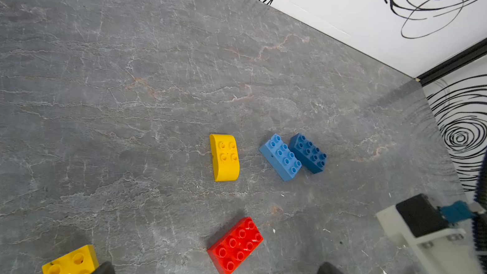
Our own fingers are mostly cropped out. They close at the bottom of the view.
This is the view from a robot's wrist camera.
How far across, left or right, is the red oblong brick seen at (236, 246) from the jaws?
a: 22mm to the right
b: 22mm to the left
a
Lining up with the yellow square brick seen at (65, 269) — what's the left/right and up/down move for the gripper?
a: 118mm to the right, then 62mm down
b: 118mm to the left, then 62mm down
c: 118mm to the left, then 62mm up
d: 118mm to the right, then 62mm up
b
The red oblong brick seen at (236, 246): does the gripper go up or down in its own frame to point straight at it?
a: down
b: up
a
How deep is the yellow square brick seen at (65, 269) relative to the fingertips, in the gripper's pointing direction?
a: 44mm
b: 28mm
a
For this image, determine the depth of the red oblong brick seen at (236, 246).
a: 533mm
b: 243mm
b
